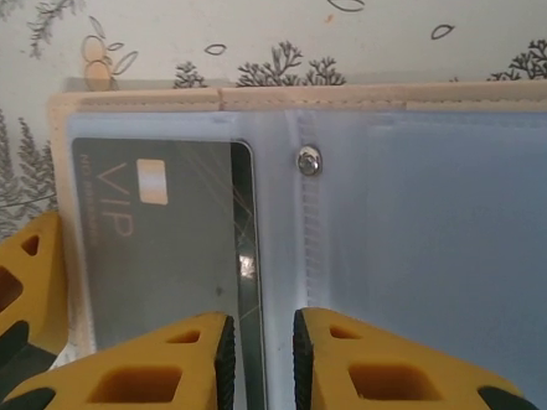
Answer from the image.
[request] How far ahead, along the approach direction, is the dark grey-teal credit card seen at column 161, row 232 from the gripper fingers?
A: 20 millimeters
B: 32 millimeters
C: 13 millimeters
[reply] B: 32 millimeters
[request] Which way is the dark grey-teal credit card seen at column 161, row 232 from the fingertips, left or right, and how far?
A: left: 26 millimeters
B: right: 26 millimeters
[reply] A: left: 26 millimeters
